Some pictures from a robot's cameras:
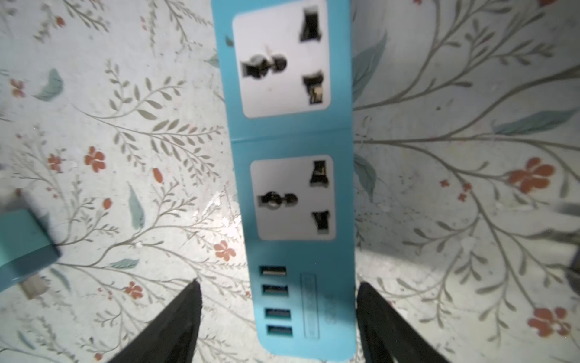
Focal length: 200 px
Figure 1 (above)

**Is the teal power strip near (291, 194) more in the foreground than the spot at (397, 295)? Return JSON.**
{"value": true}

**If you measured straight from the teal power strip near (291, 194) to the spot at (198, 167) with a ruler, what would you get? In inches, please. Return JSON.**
{"value_in": 2.7}

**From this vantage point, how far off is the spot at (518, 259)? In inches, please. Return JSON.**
{"value_in": 4.0}

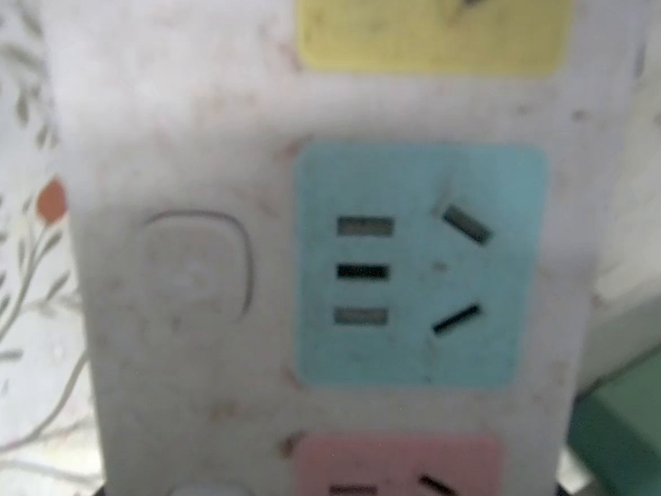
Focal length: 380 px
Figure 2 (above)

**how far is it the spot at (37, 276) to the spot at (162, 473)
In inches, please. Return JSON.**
{"value_in": 2.2}

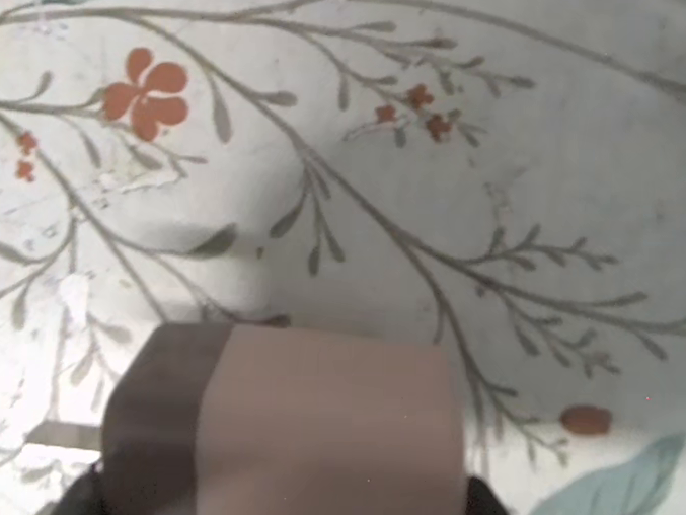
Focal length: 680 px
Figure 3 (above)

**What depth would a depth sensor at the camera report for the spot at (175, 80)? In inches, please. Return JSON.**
{"value_in": 4.6}

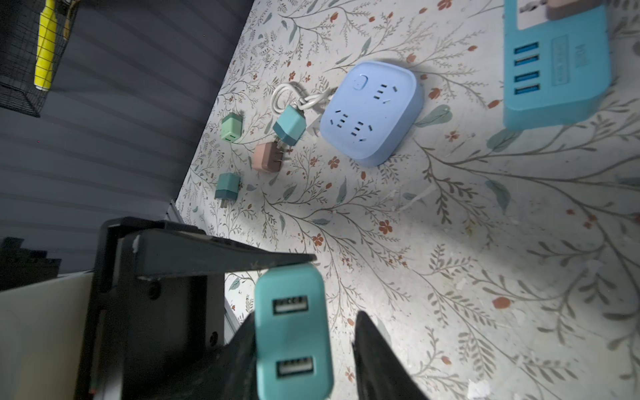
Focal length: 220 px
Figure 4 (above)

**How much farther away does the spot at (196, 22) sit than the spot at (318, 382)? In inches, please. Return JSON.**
{"value_in": 18.5}

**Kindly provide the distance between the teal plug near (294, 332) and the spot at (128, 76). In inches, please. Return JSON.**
{"value_in": 25.7}

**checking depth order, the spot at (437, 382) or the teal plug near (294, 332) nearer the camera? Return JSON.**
{"value": "teal plug near (294, 332)"}

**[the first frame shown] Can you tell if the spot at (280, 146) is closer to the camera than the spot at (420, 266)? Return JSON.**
{"value": true}

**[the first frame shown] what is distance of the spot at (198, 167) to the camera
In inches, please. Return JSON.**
{"value_in": 4.9}

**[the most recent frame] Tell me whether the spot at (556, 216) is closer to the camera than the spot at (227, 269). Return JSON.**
{"value": false}

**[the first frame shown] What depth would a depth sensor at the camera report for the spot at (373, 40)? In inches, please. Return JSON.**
{"value_in": 3.6}

